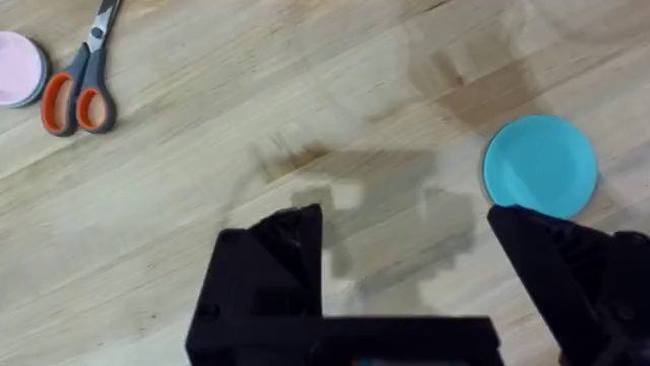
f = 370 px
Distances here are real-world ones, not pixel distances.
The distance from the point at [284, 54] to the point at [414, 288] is 289 mm.
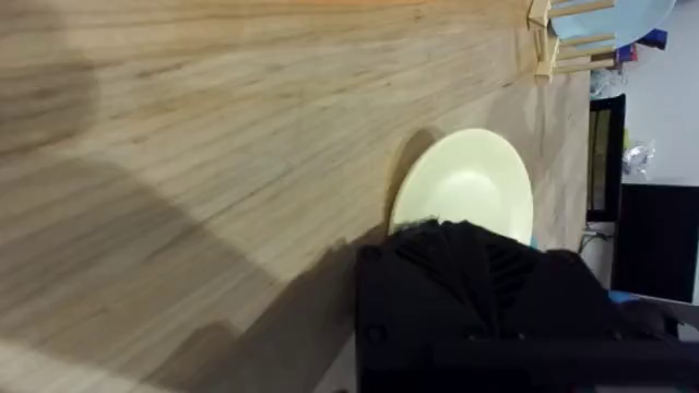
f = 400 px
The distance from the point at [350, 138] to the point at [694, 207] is 2552 mm.
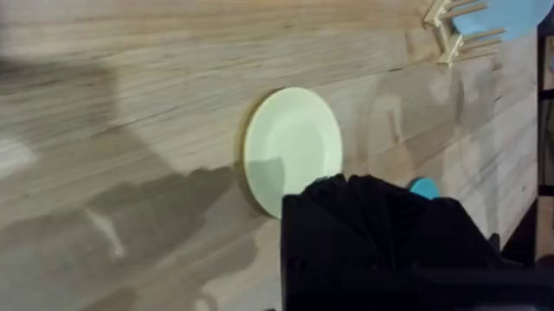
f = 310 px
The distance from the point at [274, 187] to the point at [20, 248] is 167 mm.
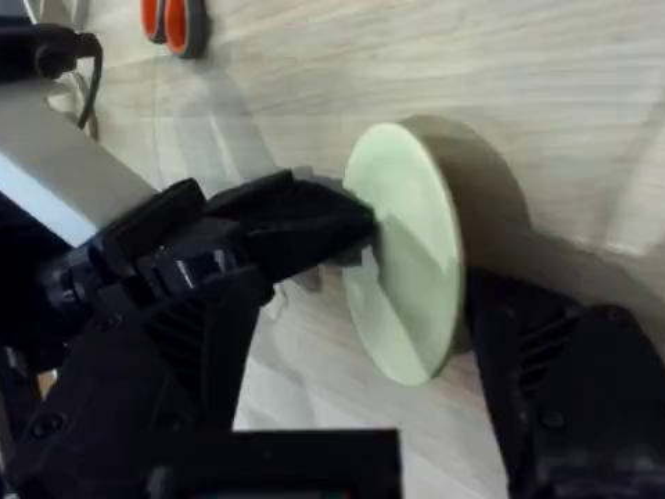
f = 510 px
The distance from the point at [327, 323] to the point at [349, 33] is 167 mm.
